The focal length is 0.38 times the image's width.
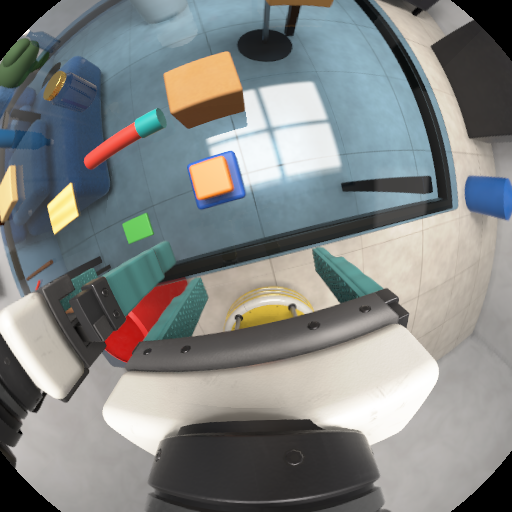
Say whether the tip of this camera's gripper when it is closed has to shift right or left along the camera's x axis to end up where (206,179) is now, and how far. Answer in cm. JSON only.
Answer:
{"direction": "left", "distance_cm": 7.8}

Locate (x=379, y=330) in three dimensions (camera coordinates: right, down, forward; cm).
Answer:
(4.0, 2.4, 5.0)

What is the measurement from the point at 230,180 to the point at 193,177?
2.32 inches

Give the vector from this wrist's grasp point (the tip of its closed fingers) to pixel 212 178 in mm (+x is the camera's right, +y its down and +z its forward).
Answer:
(-69, -137, 91)

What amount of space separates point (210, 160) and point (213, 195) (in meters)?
0.06

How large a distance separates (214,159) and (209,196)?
5.9cm

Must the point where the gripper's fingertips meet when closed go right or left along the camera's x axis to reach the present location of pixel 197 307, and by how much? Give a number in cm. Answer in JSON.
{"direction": "left", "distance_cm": 5.3}

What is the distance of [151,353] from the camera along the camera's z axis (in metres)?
0.07

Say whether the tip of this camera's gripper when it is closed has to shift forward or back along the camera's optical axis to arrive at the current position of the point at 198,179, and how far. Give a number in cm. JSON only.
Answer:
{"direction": "forward", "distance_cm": 9.1}

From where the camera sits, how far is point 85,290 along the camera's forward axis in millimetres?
68

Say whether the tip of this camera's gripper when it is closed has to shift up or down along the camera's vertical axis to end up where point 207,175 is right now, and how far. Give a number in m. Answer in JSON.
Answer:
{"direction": "up", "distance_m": 0.142}

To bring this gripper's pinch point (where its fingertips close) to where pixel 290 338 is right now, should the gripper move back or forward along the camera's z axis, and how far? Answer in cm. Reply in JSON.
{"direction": "back", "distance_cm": 12.3}

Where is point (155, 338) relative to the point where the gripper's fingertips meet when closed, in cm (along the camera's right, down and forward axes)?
(-6.1, 3.0, -8.9)

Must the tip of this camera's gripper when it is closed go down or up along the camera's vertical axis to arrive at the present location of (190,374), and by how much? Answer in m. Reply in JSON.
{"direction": "down", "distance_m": 0.022}

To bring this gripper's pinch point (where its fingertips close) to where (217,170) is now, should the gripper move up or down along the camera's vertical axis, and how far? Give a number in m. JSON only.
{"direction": "up", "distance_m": 0.148}

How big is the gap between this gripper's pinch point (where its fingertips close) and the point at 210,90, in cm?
28.2

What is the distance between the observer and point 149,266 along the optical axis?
0.411 feet

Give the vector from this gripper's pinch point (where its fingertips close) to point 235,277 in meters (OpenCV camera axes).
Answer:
(-0.128, 0.114, 0.999)

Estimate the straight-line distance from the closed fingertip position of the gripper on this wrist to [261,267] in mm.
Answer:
980

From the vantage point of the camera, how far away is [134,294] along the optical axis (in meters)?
0.10
